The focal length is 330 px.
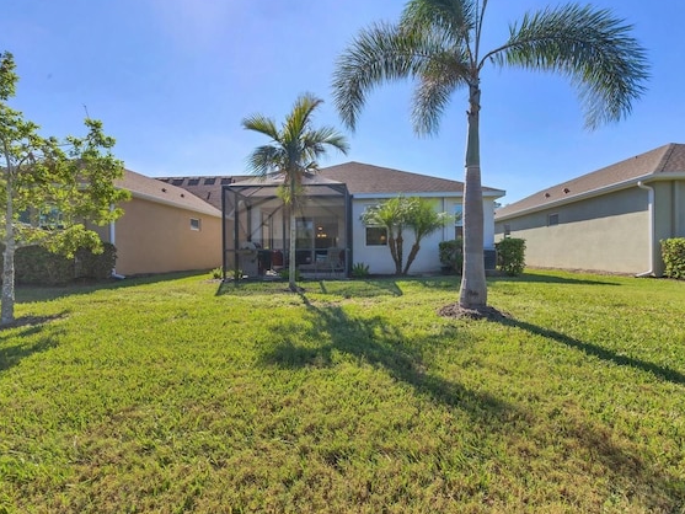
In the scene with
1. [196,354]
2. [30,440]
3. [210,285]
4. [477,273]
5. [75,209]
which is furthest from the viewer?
[210,285]

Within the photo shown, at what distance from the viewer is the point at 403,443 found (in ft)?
7.64

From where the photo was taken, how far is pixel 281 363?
3.67 metres

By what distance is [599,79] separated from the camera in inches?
215

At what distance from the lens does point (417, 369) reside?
345 cm

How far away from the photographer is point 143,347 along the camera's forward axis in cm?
424

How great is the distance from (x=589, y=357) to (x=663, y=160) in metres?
13.1

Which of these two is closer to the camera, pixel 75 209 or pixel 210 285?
pixel 75 209

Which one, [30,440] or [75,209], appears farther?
[75,209]

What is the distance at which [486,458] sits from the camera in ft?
7.13

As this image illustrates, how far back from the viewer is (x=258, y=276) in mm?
11253

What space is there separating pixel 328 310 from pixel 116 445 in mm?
4081

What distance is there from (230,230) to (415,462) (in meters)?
15.3

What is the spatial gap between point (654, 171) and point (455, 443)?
14.0 m

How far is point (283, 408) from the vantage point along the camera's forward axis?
2.78 meters

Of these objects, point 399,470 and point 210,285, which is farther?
point 210,285

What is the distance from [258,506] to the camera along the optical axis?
1.87 m

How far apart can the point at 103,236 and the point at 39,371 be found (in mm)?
9180

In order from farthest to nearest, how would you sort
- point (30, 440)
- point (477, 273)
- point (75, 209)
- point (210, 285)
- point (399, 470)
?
point (210, 285) → point (75, 209) → point (477, 273) → point (30, 440) → point (399, 470)

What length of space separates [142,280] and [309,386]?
9.97 m

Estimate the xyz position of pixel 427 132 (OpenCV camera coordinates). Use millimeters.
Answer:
(1923, -2812, 7387)

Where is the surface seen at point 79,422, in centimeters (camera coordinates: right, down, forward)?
(-207, 131, 267)

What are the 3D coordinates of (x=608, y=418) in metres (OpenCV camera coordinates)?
(2.10, 1.28, 2.56)
